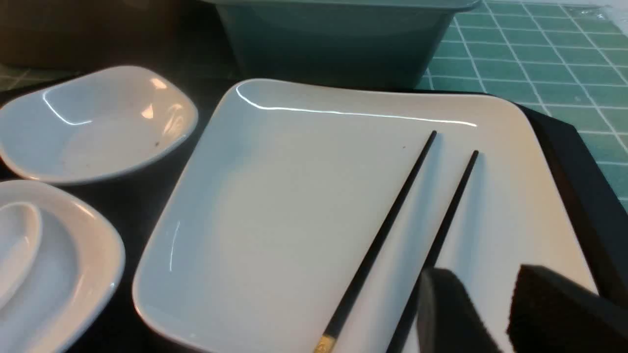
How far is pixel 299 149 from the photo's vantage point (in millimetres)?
328

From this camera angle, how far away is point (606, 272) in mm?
239

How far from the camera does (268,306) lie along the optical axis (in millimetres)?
233

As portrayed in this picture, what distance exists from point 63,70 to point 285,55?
213 mm

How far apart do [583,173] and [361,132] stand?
0.153 meters

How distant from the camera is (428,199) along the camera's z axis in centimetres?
29.6

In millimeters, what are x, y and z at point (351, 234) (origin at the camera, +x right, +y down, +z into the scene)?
(17, 31, 272)

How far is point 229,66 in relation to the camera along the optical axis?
42.4 cm

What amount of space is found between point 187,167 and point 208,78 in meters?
0.137

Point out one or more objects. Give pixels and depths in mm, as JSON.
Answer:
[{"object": "chopsticks", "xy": [392, 216], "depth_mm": 284}, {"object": "plate", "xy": [303, 205], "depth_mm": 287}]

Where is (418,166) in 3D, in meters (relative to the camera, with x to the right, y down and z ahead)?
(0.068, -0.013, 0.319)

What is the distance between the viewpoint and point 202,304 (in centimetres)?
22.7

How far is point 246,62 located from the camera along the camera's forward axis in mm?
395

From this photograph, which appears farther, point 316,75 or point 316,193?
point 316,75

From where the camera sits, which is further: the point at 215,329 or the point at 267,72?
the point at 267,72

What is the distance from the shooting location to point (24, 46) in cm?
39.7

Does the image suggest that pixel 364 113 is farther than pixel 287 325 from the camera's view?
Yes

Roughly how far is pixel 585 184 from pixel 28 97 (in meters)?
0.388
